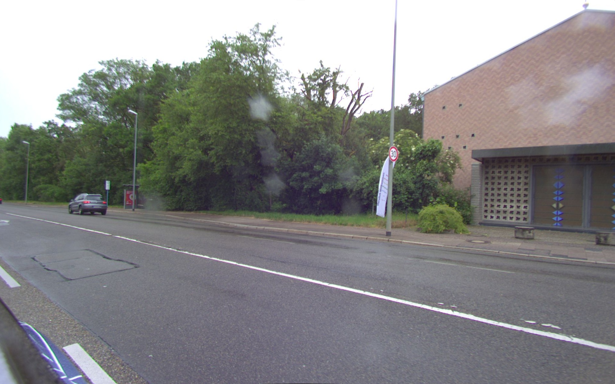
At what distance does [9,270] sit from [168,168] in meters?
25.3

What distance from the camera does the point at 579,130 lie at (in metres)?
18.2

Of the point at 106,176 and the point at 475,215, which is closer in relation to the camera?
the point at 475,215

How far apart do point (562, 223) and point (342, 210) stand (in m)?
12.0

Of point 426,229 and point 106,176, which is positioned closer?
point 426,229

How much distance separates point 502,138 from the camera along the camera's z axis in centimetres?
2044

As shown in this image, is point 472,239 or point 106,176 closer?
point 472,239

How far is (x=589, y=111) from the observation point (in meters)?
17.9

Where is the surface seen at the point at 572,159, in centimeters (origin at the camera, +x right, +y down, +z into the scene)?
(1317, -150, 1558)

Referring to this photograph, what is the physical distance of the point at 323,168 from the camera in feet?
66.0

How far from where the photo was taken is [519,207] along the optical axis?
667 inches

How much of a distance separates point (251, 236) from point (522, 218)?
14079 millimetres

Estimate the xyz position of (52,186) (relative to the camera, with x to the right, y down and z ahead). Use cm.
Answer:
(-4957, -92, 6335)

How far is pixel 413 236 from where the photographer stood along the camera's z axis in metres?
12.8

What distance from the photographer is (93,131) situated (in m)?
40.3

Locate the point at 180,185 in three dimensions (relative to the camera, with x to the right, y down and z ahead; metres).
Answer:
(-11.97, -0.48, 31.21)

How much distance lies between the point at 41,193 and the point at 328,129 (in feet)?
219

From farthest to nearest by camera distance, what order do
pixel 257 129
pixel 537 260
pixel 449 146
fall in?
pixel 449 146
pixel 257 129
pixel 537 260

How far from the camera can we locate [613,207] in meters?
14.7

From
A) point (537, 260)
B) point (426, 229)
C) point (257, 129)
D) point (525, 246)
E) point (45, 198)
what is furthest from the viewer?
point (45, 198)

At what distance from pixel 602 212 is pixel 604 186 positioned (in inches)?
47.4

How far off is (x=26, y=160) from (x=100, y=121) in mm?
19946

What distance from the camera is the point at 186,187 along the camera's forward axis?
102ft
